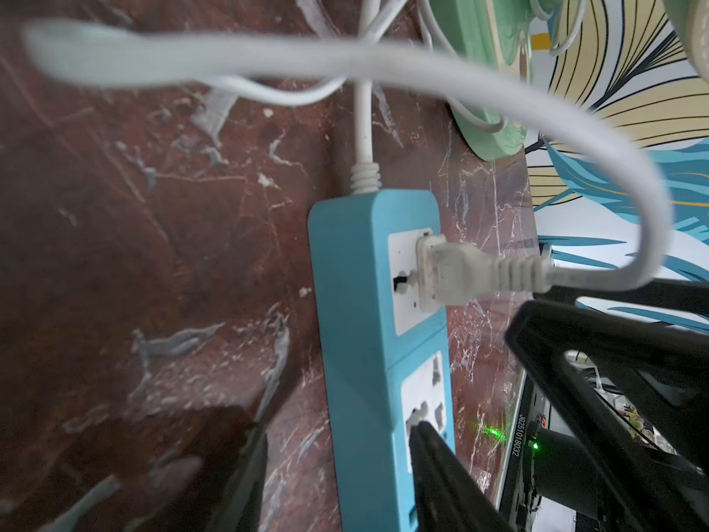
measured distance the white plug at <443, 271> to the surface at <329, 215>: 0.047 m
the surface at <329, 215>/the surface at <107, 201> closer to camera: the surface at <107, 201>
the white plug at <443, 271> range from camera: 0.113 m
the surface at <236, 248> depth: 0.092 m
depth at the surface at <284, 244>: 0.105 m
